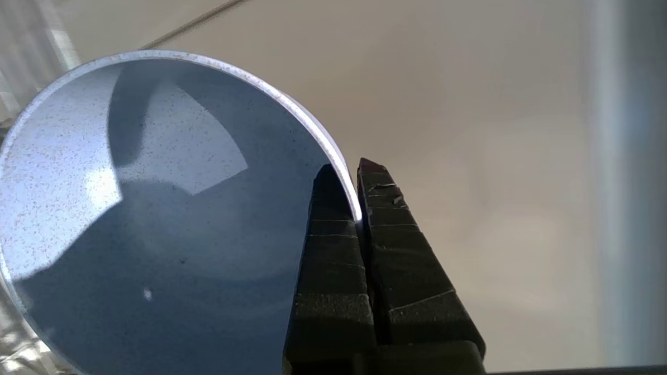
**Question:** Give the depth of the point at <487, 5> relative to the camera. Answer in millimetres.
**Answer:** Maybe 183 millimetres.

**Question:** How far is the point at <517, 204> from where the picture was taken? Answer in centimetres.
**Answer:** Around 21.8 centimetres.

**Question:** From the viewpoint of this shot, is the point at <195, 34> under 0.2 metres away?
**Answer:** No.

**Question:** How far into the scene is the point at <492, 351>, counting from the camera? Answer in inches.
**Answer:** The camera is 10.7 inches from the point at <492, 351>.

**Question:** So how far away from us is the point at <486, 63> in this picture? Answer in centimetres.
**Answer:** Its depth is about 19.4 centimetres.

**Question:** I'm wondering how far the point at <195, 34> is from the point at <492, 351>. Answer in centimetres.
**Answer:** My estimate is 32.3 centimetres.

